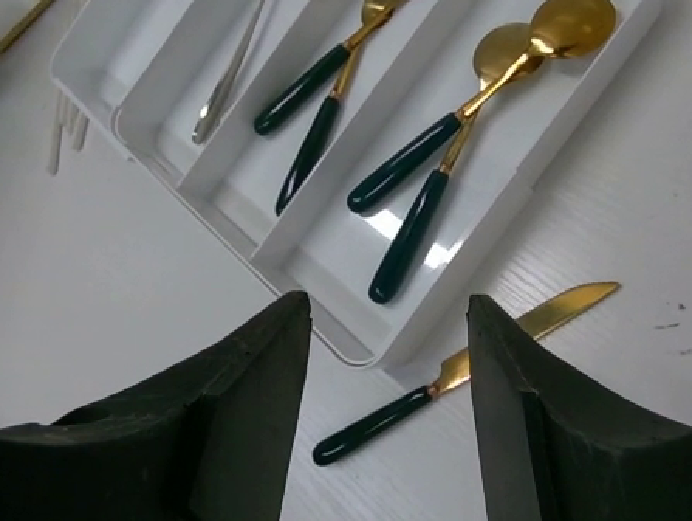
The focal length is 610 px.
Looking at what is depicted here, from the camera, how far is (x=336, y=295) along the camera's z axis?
1.218 ft

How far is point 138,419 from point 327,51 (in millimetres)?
364

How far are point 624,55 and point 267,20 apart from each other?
0.821ft

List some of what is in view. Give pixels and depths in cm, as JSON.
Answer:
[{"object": "silver fork", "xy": [237, 59], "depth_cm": 43.1}]

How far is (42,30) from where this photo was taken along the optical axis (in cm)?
57.4

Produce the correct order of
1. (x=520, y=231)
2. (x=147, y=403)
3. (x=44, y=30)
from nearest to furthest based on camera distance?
(x=147, y=403)
(x=520, y=231)
(x=44, y=30)

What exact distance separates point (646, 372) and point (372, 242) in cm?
16.6

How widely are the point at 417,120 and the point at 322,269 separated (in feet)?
0.353

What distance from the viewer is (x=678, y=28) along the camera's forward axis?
0.300 meters

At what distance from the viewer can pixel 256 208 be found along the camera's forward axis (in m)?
0.411

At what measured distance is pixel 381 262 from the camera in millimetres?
350

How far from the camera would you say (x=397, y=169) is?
0.350 metres

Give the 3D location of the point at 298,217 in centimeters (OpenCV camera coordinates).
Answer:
(-2.8, -2.6, 37.3)

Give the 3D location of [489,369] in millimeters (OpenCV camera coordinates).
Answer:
(25, 19, 103)

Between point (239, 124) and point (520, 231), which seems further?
point (239, 124)

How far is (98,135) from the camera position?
20.09 inches

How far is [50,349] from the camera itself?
19.48 inches

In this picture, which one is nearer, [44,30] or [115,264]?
[115,264]
